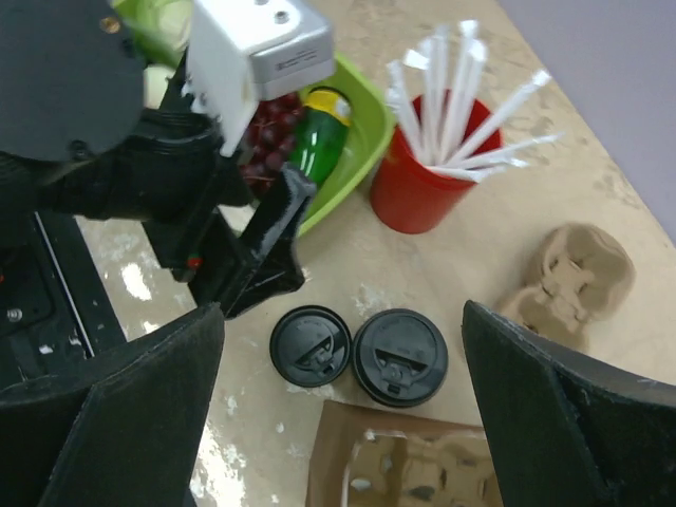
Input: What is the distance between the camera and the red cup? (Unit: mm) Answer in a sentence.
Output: The red cup lies at roughly 449 millimetres from the camera.
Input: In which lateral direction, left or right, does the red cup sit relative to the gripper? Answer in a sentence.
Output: Relative to my fingers, the red cup is on my right.
